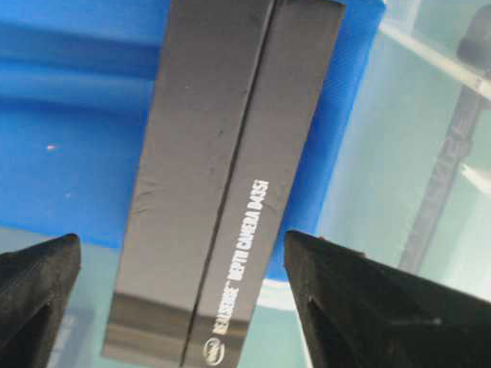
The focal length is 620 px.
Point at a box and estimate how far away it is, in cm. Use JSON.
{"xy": [247, 51], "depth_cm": 19.2}
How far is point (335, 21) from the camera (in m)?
0.19
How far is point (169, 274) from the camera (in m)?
0.22
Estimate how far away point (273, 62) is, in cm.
19.2
